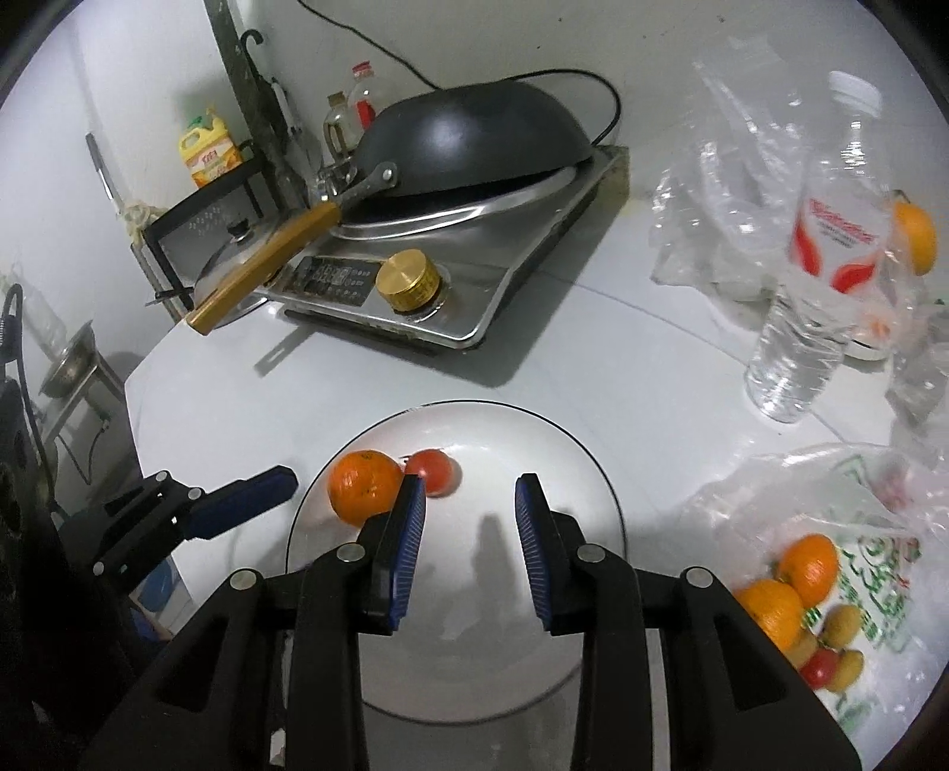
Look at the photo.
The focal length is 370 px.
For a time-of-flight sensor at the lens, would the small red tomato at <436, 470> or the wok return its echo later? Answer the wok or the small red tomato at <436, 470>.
The wok.
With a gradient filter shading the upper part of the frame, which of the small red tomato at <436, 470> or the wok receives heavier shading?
The wok.
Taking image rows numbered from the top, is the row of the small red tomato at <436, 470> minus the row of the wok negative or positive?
Positive.
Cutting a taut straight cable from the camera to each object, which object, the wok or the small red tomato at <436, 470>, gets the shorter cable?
The small red tomato.
